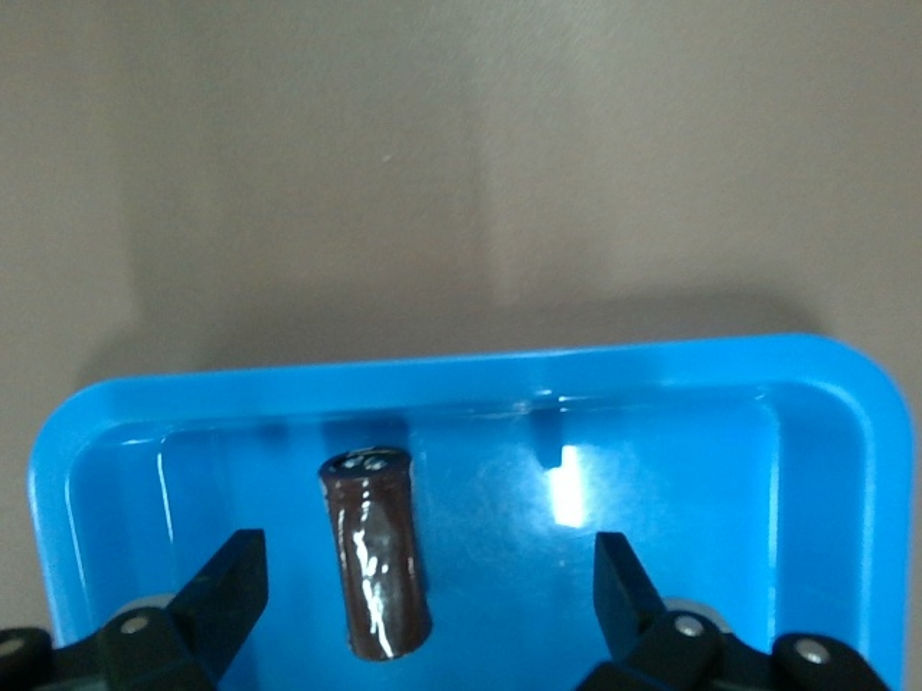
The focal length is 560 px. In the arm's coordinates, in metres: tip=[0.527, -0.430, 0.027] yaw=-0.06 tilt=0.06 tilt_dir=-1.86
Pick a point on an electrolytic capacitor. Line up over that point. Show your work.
Electrolytic capacitor: pixel (376, 552)
Where the gripper would land: (437, 514)
Offset right in the image ≈ -0.017 m
Offset up in the image ≈ 0.001 m
Image right, in the arm's axes = (cos(yaw), sin(yaw)) = (cos(-0.06), sin(-0.06)) = (0.998, -0.060)
Image up, in the arm's axes = (-sin(yaw), cos(yaw)) = (0.060, 0.998)
Move = offset right × image right + offset up × image up = -0.017 × (0.998, -0.060) + 0.001 × (0.060, 0.998) = (-0.017, 0.002) m
Goal = tip + move = (0.527, -0.430) + (-0.017, 0.002) = (0.510, -0.428) m
Length of the move = √((-0.017)² + 0.002²) = 0.017 m
Lined up before moving (within 0.02 m)? 0.017 < 0.02, so yes
